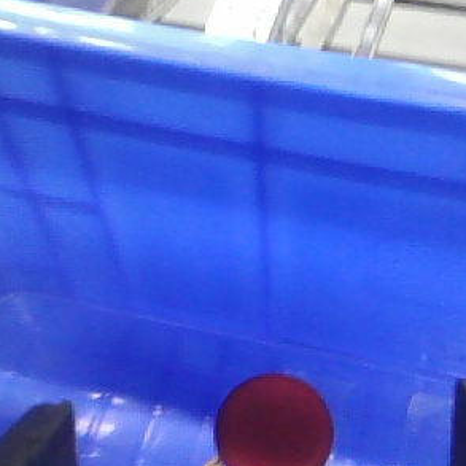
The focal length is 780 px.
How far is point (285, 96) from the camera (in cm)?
21.3
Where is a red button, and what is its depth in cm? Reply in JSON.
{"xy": [274, 428], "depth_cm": 23.9}
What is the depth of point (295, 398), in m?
0.24
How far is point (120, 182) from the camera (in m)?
0.27
